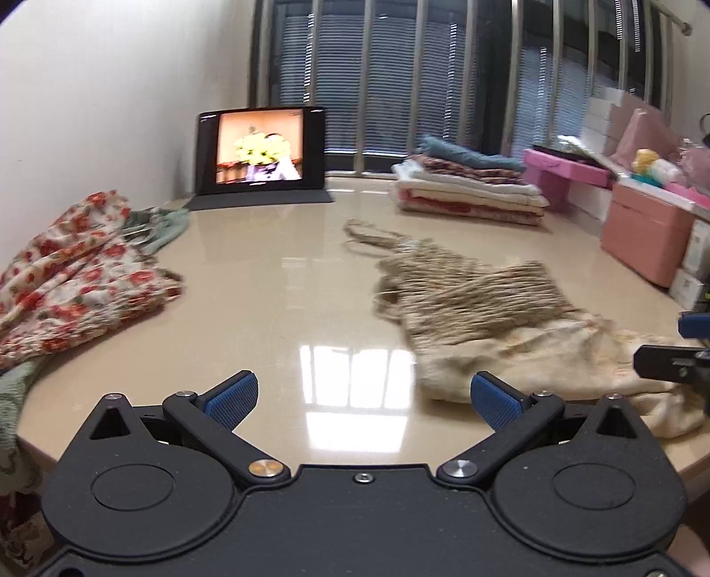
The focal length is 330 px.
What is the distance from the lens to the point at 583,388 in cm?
17.7

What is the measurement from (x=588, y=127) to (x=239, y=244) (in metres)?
0.908

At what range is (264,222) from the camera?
48.0cm

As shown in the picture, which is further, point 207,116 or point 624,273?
point 207,116

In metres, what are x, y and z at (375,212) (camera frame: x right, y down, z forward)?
(0.018, -0.134, 0.551)

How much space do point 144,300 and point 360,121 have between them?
28.08 inches

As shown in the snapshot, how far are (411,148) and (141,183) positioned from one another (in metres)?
0.650

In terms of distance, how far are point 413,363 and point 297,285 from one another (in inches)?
5.65

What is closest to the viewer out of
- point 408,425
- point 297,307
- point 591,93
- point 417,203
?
point 408,425

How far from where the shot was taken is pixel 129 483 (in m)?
0.044

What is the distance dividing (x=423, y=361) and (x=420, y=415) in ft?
0.112

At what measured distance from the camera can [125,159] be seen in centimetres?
42.7

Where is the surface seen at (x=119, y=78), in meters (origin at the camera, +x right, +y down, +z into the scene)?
(-0.404, -0.351, 0.341)

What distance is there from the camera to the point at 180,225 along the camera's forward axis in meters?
0.436

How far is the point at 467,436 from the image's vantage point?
17.1 cm

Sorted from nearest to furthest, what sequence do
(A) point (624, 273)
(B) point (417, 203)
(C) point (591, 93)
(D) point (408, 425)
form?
(D) point (408, 425) < (A) point (624, 273) < (B) point (417, 203) < (C) point (591, 93)

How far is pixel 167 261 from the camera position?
1.139 ft

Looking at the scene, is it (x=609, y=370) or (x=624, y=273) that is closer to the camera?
(x=609, y=370)

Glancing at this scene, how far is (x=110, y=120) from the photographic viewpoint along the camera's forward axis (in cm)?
35.8

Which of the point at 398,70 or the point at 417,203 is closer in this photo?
the point at 417,203

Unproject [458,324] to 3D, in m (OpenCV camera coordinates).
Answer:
(0.068, 0.024, 0.231)

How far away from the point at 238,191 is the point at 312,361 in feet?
1.789

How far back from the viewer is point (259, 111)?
62.5cm
